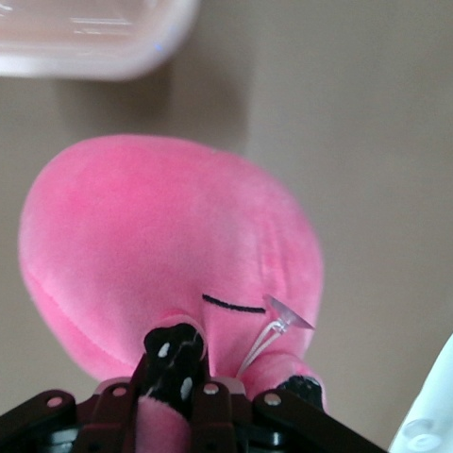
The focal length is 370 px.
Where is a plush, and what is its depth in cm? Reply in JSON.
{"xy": [161, 244], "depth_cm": 20.8}
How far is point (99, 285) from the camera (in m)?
0.202
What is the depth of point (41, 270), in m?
0.226
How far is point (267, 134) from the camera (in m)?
0.410
